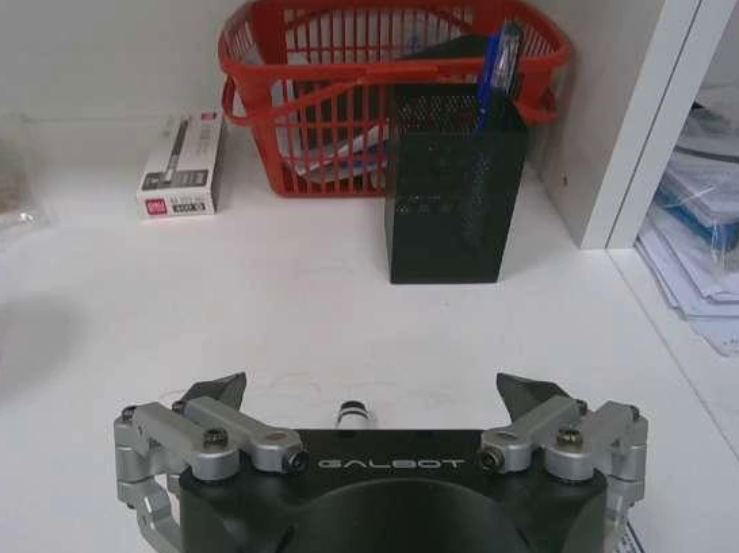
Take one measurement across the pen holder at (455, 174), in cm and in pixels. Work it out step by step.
True size ~ 12.9 cm
Opposite edges: (449, 282), (461, 84)
Apparent size = sqrt((461 - 449)**2 + (282 - 84)**2) = 198 px
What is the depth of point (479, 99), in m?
0.333
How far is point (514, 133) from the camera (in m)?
0.283
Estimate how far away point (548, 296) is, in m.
0.343
